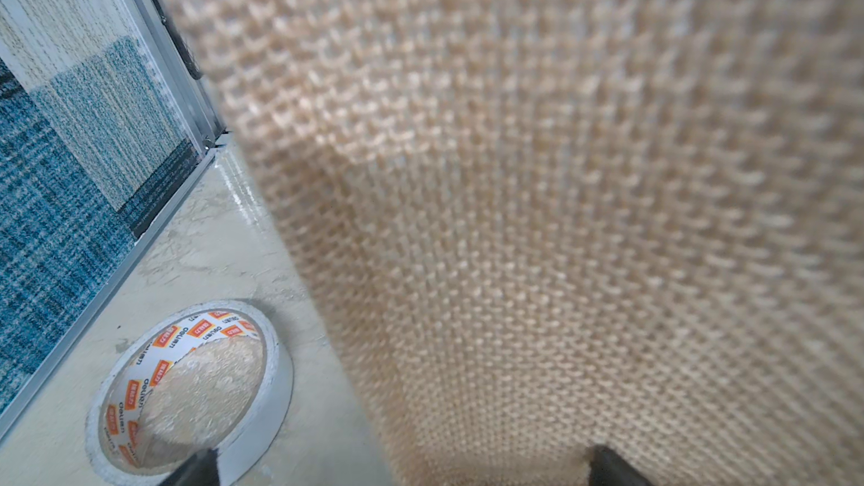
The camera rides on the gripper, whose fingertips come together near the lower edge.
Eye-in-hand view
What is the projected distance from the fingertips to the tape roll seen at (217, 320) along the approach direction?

11.5cm

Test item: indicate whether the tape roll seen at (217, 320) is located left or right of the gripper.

left

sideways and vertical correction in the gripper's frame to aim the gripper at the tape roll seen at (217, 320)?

10.9cm to the left; 4.4cm down

